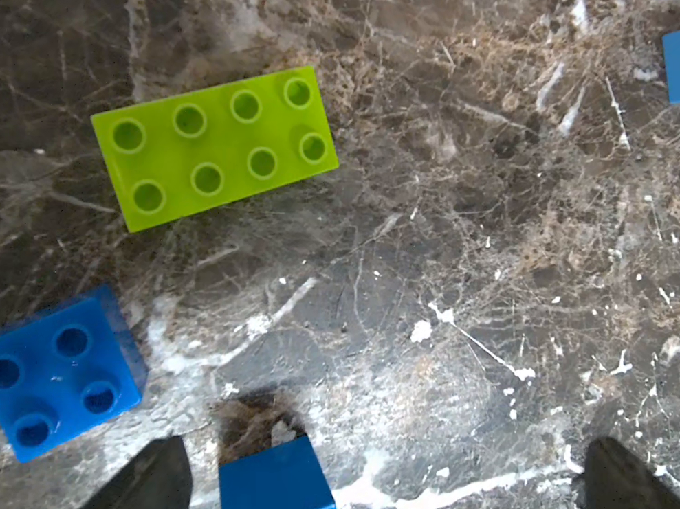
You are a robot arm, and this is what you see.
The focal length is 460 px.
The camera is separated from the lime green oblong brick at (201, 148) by 13 cm.
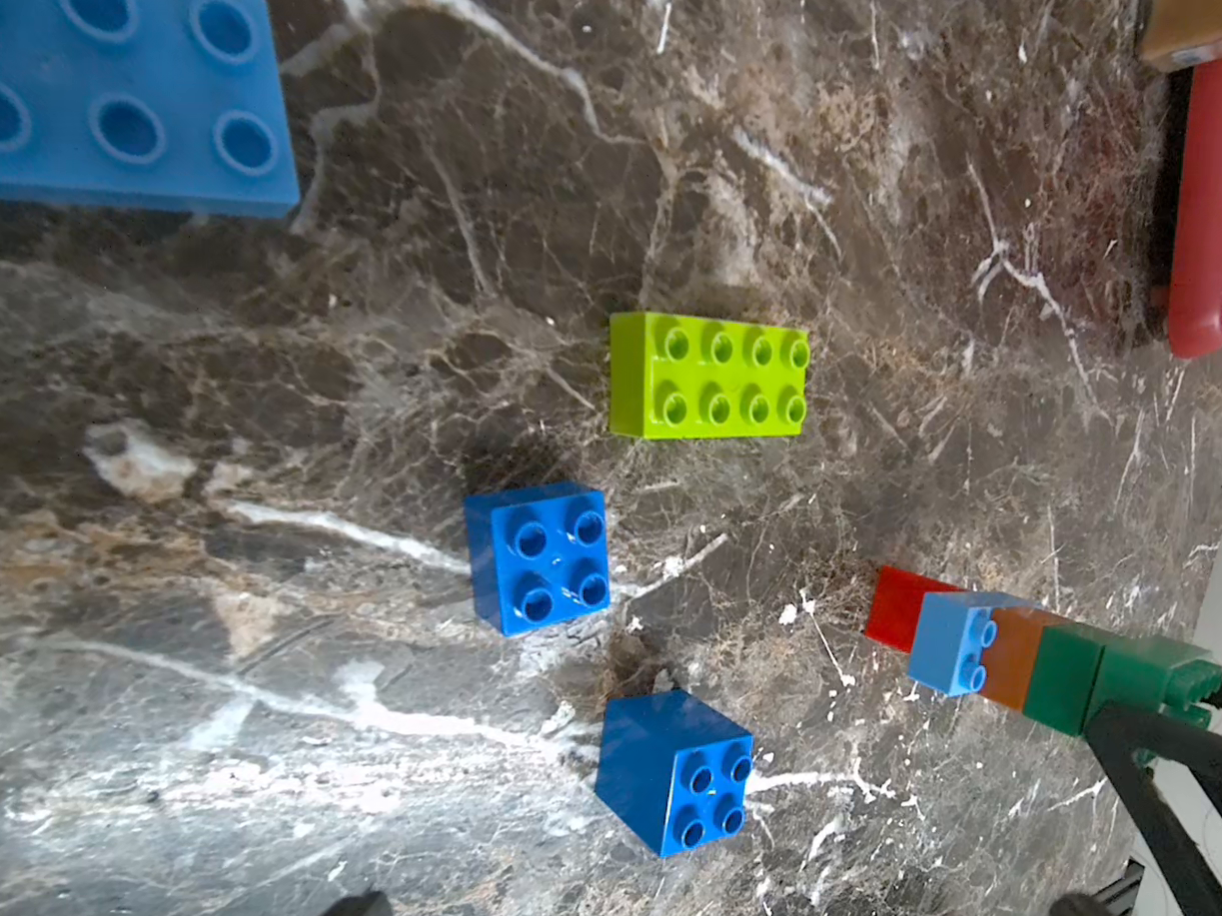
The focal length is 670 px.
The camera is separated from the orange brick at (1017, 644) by 24 cm.
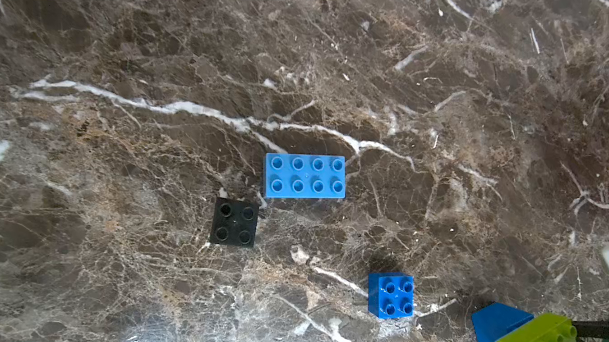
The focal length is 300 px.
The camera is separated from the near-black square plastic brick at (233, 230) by 22 cm.
